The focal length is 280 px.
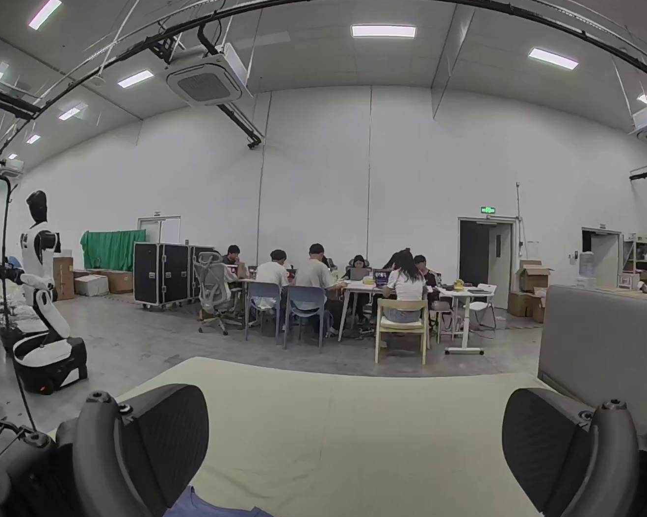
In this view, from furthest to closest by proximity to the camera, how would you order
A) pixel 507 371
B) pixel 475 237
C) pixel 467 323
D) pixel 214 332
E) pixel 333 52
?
pixel 475 237 > pixel 333 52 > pixel 214 332 > pixel 467 323 > pixel 507 371

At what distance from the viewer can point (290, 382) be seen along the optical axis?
1290 millimetres

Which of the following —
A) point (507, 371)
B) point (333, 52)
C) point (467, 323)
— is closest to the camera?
point (507, 371)

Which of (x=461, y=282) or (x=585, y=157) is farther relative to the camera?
(x=585, y=157)

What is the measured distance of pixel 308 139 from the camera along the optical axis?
20.566 ft

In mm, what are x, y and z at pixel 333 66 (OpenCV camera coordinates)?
(115, -4364, 5399)

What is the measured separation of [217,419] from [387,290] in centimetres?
240.3

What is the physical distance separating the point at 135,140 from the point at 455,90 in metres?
9.52

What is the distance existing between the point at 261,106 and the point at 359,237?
4303mm

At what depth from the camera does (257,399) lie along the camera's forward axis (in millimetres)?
1101

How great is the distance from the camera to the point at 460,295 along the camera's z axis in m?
2.88

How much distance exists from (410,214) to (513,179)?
2.78m

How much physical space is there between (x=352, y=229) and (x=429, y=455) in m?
5.52

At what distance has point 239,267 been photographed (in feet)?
14.64

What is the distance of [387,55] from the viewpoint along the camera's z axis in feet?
15.83

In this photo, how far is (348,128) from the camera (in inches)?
240.42

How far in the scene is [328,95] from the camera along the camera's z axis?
620.6 centimetres

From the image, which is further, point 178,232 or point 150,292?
point 178,232

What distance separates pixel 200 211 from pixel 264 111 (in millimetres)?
3034

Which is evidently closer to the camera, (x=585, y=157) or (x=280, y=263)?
(x=280, y=263)

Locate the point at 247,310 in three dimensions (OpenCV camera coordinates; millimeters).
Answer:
(-1044, 709, 3693)

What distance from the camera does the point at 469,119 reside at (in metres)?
5.59

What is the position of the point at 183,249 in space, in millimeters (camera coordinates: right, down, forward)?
(-2925, -189, 5409)
